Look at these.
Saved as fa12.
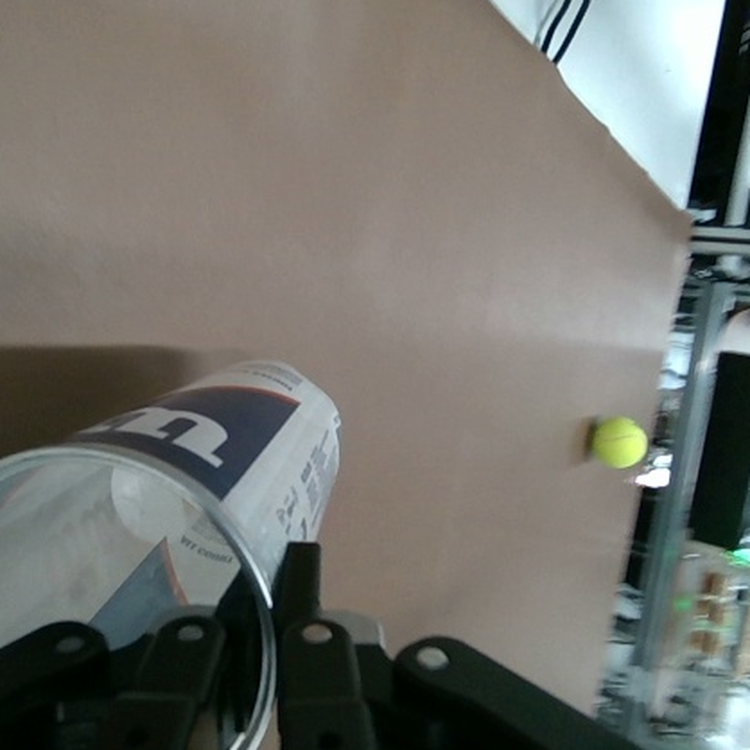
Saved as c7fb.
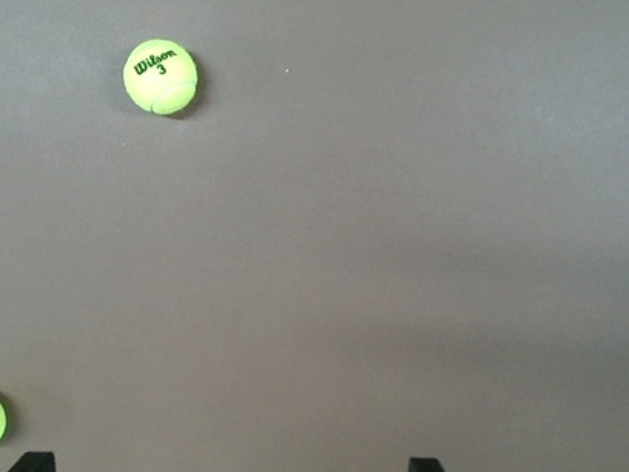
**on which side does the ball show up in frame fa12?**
right

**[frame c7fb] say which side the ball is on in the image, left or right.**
left

